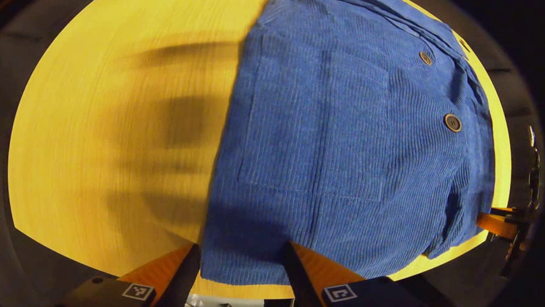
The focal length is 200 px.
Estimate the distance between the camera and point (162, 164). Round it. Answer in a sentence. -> The distance between the camera and point (162, 164) comes out to 13 centimeters.
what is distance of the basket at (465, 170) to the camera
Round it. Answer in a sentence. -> I can't tell, because I don't see any basket.
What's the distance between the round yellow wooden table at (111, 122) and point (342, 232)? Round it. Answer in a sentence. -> The estimated distance from point (342, 232) to the round yellow wooden table at (111, 122) is 22 centimeters.
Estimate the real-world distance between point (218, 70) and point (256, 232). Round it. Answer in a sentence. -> The vector from point (218, 70) to point (256, 232) has a length of 14 centimeters.
